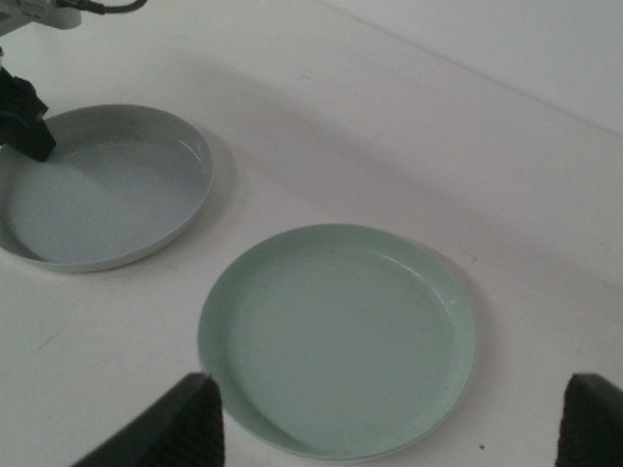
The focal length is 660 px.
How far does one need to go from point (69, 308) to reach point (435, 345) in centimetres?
25.9

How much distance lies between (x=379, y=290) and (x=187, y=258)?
5.81 inches

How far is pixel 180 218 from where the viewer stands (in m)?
0.536

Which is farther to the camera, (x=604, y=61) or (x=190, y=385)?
(x=604, y=61)

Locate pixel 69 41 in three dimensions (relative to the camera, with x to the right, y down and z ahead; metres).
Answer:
(-0.249, -0.198, 0.710)

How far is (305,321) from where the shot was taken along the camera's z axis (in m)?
0.465

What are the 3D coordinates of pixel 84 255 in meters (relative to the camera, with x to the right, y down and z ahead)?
(-0.171, 0.017, 0.517)

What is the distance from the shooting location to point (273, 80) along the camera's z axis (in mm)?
654

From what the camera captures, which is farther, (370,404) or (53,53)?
(53,53)

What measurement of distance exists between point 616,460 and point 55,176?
553 millimetres

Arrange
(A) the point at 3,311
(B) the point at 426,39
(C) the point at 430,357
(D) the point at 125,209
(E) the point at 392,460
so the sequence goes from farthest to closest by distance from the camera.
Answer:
(B) the point at 426,39 → (D) the point at 125,209 → (A) the point at 3,311 → (C) the point at 430,357 → (E) the point at 392,460

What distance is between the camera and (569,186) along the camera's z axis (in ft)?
1.795

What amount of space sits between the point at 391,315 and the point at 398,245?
0.193 feet

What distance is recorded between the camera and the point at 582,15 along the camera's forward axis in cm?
55.4

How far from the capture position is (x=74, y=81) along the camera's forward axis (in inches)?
26.08

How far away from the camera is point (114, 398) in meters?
0.435

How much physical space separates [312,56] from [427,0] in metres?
0.125

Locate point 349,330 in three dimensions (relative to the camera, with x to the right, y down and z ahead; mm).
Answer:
(27, 67, 459)

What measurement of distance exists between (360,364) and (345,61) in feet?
1.142

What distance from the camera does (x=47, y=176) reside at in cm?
57.6

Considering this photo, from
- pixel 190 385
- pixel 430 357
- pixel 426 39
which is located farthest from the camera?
pixel 426 39

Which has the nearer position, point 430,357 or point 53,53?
point 430,357

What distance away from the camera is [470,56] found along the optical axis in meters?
0.658
